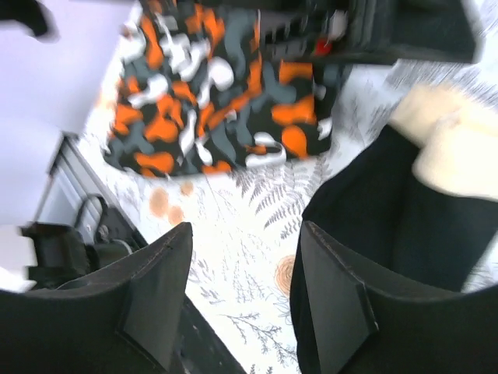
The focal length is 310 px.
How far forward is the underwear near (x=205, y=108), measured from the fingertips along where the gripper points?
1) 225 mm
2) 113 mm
1)

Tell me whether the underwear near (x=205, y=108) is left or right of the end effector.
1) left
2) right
1)

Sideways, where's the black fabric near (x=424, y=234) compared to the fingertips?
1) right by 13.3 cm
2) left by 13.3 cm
1)

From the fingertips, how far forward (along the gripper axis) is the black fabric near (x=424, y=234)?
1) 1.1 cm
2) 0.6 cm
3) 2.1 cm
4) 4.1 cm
4)

